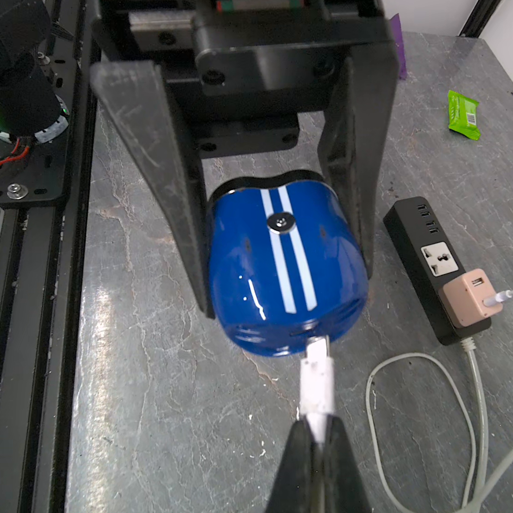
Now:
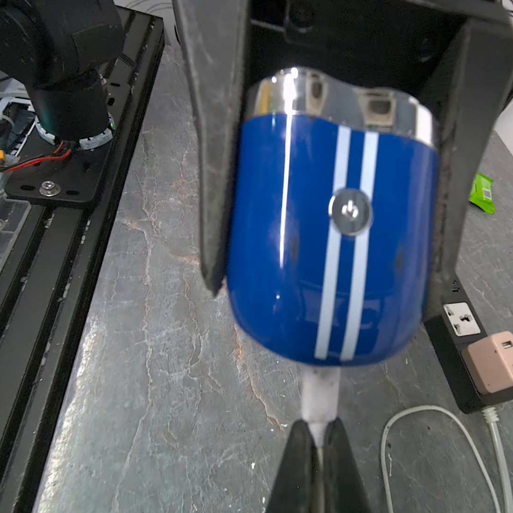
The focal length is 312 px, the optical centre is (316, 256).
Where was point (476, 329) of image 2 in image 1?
[453, 267]
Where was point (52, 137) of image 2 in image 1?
[7, 135]
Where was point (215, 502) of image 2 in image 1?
[220, 450]
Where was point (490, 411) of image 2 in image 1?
[467, 341]
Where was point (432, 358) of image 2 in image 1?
[413, 299]
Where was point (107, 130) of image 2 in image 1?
[60, 117]
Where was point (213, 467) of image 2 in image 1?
[215, 423]
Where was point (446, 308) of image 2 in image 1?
[424, 250]
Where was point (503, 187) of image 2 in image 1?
[491, 107]
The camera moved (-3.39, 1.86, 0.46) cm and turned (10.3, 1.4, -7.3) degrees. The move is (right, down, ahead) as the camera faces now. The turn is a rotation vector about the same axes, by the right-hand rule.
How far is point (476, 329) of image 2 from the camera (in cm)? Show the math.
Match in image 1: (453, 267)
Lens distortion: small
Corrected for the turn = (453, 267) rotated by (-10.3, -1.4, 7.3) degrees = (442, 341)
Shift in x = 442 - 476 = -34 px
Pixels from centre = 442 - 316 = 126 px
Depth = (focal length * move right - pixels from centre * move ahead) / shift = (312 * (-3.39) - 126 * 0.46) / (-34) = (-1057.68 - 57.96) / (-34) = -1115.64 / (-34) = 32.8 cm
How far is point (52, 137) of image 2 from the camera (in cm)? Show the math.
Match in image 1: (7, 135)
Lens distortion: small, but non-square pixels can throw off triangulation
Depth by eye: about 31.4 cm
